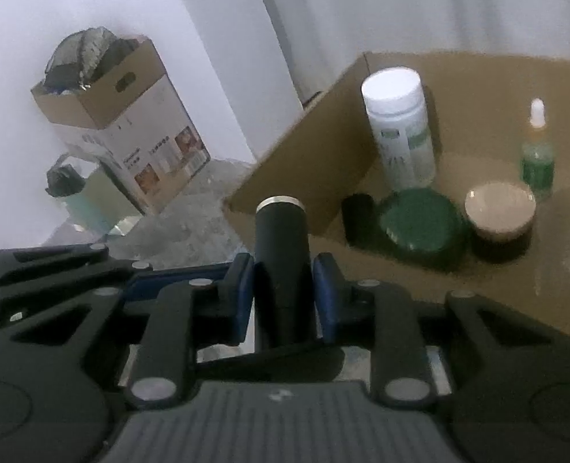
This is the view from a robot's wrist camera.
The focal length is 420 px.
Could you work out the distance between the black tube seen at 282,248 and point 309,90, in cm? Round it. Answer in JSON.

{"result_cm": 139}

Could you work out the distance between point 336,185 and point 479,101, in cm? Round it. Answer in JSON.

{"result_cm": 15}

Could you work out the distance between point 471,3 and point 74,65, in cm? Round it. Answer in JSON.

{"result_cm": 112}

Could you work out the distance between point 390,40 and point 48,300, in cm? Round it. Answer in JSON.

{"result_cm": 117}

